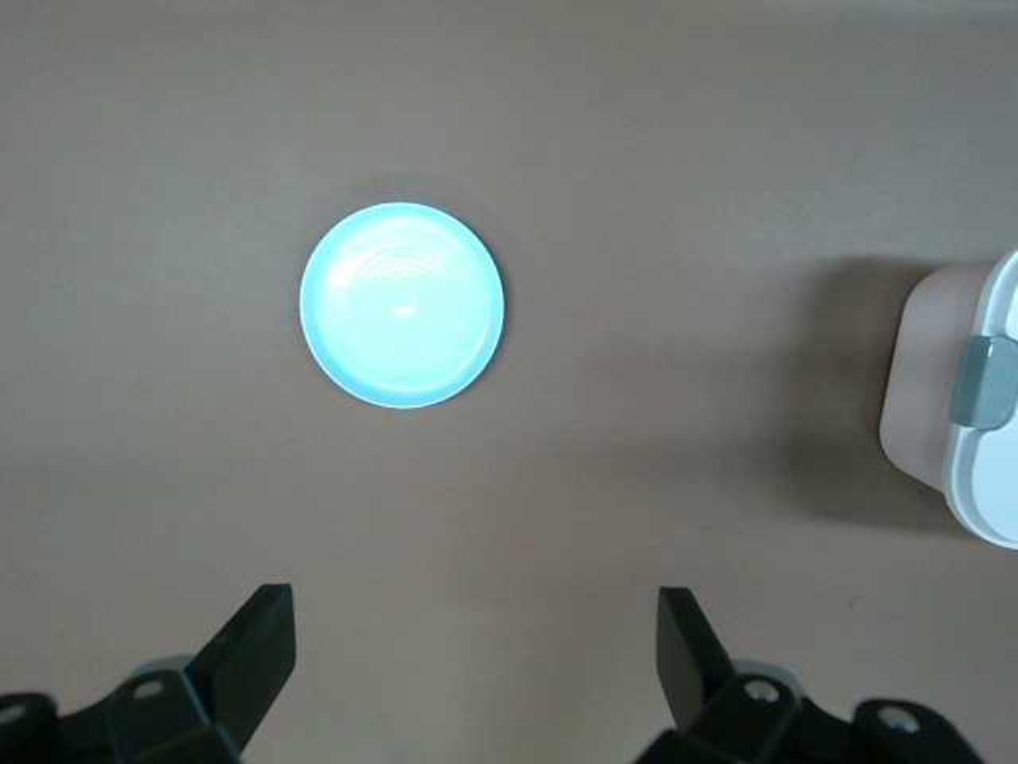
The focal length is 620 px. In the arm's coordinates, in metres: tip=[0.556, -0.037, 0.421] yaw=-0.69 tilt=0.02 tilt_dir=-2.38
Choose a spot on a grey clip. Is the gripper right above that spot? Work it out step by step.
Grey clip: pixel (979, 384)
Going straight down, the gripper lands at: (504, 407)
Error right in the image ≈ 0.335 m
Error up in the image ≈ 0.030 m
Image right, in the arm's axes = (cos(yaw), sin(yaw)) = (cos(-0.69), sin(-0.69)) = (0.771, -0.637)
Image up, in the arm's axes = (-sin(yaw), cos(yaw)) = (0.637, 0.771)
Move = error right · image right + error up · image up = 0.335 · (0.771, -0.637) + 0.030 · (0.637, 0.771) = (0.277, -0.190) m
Goal = tip + move = (0.556, -0.037) + (0.277, -0.190) = (0.833, -0.227) m
Distance to move = √(0.277² + (-0.190)²) = 0.336 m
Lined up (within 0.02 m)? 0.336 ≥ 0.02, so no
